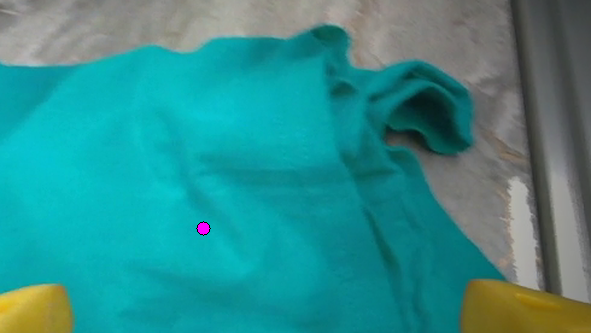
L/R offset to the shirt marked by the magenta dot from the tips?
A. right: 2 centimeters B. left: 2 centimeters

B

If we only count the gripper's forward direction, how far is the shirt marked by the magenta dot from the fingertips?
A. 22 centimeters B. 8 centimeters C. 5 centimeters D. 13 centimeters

B

